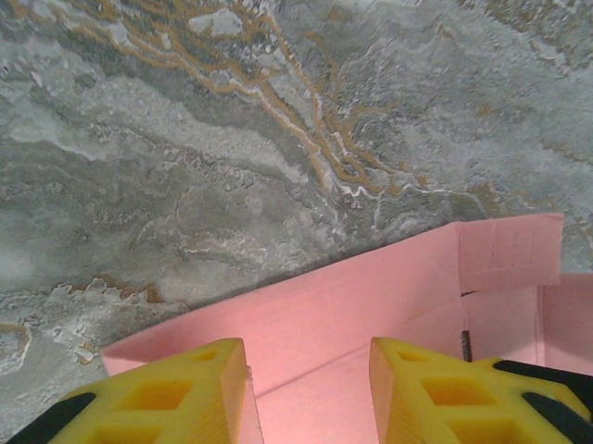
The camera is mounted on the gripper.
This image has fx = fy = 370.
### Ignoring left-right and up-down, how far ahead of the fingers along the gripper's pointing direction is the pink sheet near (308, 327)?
about 0.039 m

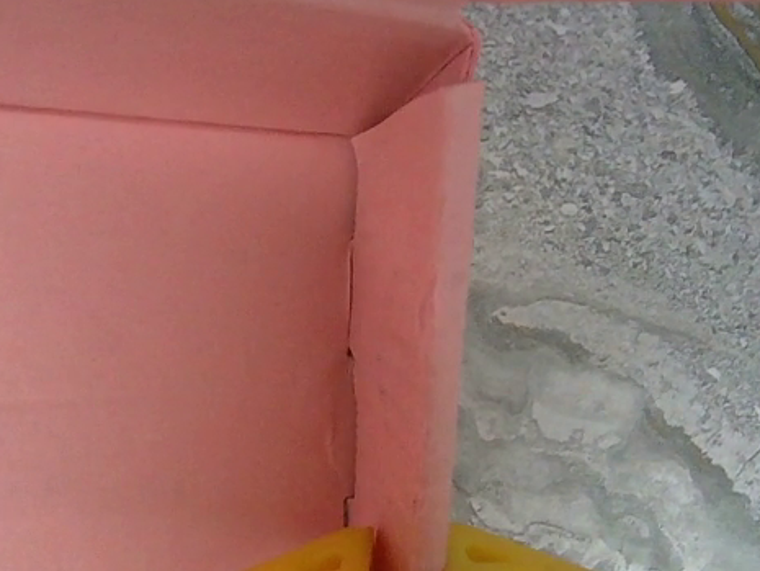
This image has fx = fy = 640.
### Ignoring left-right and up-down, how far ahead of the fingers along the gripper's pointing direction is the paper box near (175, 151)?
about 0.030 m

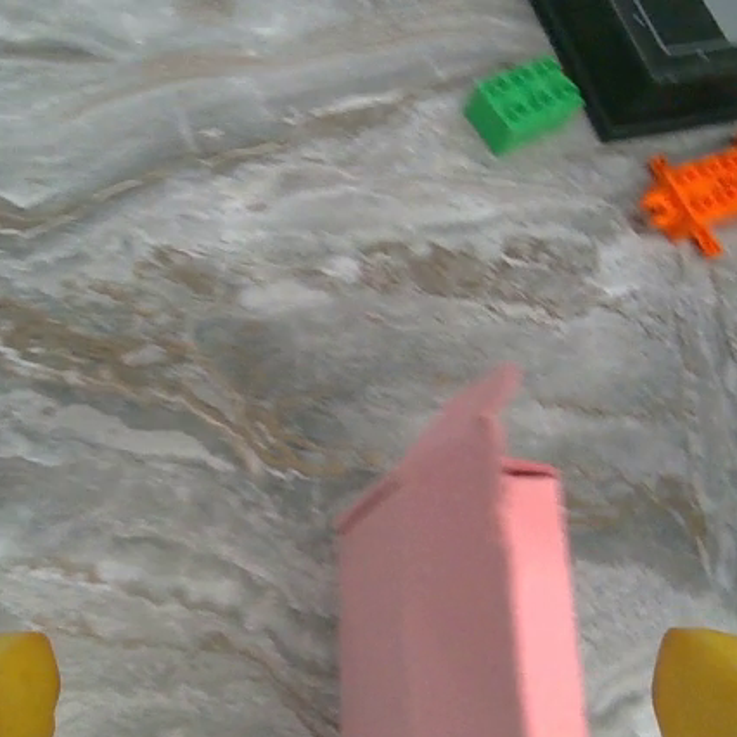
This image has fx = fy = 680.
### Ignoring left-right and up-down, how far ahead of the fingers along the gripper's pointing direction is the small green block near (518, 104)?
about 0.290 m

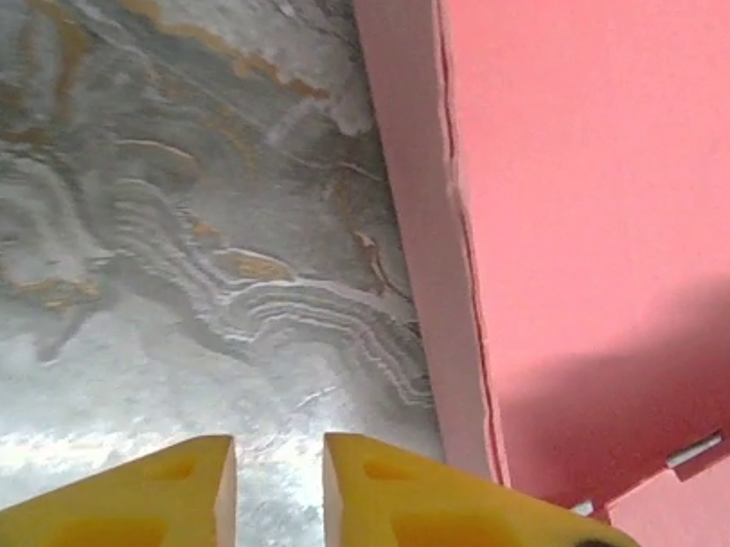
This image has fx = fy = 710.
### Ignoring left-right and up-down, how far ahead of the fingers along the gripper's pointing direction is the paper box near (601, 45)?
about 0.087 m

